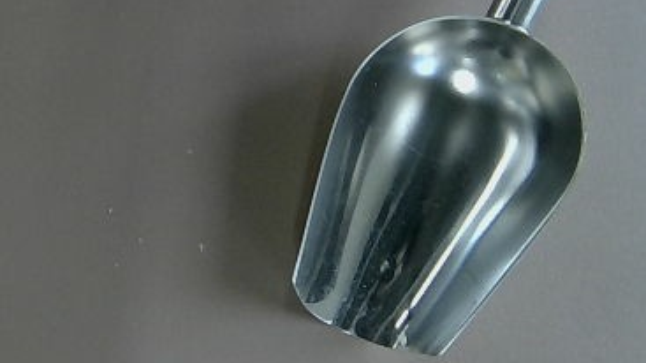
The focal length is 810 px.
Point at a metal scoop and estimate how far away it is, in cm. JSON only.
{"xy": [455, 140], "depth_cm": 34.6}
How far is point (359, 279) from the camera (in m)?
0.349
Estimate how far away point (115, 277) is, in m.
0.359
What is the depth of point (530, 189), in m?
0.333
